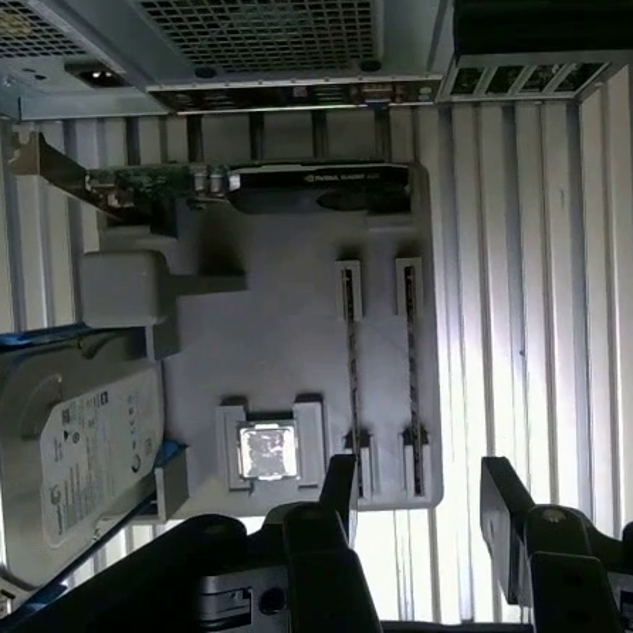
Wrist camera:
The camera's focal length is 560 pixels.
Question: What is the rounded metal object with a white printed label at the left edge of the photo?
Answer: A hard disk drive

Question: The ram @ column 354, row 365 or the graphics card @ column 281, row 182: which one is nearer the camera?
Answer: The graphics card, it seems.

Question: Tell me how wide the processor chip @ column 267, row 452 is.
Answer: About 3.6 cm.

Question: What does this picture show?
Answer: It shows computer parts held in a grey fixture on a ridged metallic surface, with black gripper fingers reaching in from the bottom.

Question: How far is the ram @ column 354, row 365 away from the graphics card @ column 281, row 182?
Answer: Around 12.7 cm, point to point.

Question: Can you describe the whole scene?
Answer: A grey holder sits on a ridged metallic surface and carries a graphics card, two upright memory sticks, a square processor and a hard drive. Part of a metal computer case with perforated vents runs along the top. Black gripper parts are visible along the bottom edge.

